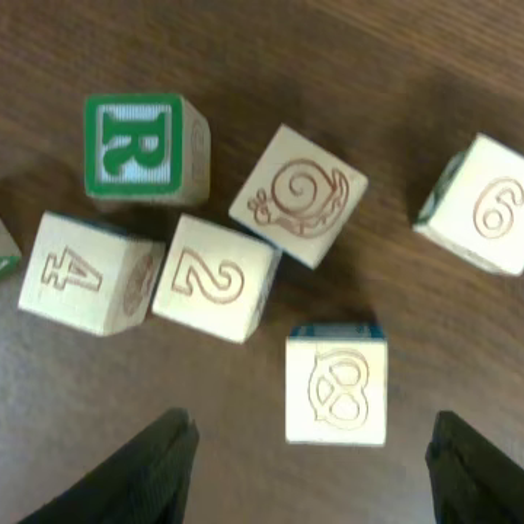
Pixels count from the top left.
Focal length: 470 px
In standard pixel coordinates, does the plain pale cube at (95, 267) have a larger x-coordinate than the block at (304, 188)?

No

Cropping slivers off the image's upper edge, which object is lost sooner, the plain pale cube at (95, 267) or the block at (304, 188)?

The block

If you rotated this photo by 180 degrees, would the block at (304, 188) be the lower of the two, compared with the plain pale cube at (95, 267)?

Yes

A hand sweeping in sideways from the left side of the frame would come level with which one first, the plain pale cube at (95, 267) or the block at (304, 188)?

The plain pale cube

